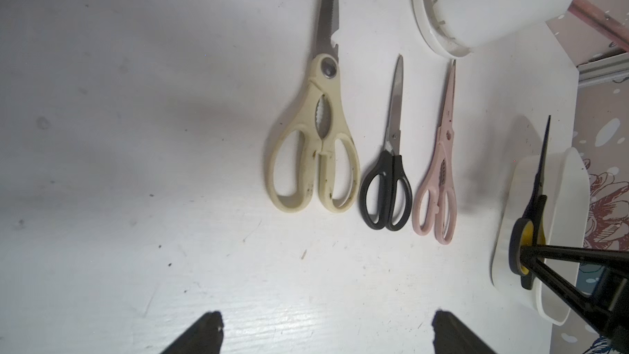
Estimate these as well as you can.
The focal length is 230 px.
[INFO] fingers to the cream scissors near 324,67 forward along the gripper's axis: 146 mm
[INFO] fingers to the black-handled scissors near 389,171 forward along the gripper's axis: 152 mm
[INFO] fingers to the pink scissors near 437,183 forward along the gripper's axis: 187 mm
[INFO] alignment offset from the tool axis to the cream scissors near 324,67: 4 mm to the left / 85 mm up
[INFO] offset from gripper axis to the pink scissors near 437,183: 129 mm to the right / 32 mm down
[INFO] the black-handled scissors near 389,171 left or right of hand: Right
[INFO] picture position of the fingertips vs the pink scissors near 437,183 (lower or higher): Lower
